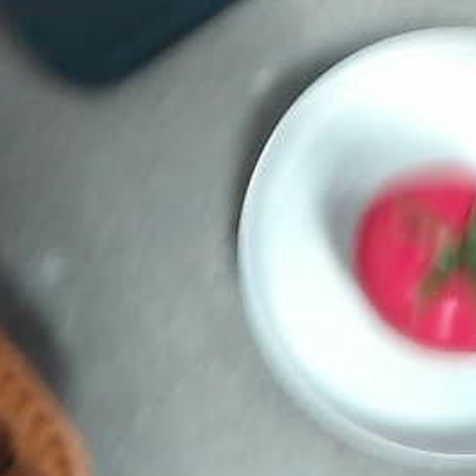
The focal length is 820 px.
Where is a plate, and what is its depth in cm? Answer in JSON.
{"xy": [304, 326], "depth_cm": 36.7}
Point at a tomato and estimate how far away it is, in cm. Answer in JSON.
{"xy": [453, 259], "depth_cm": 31.9}
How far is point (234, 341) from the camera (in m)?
0.368
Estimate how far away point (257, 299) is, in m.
0.358
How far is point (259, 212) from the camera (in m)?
0.359
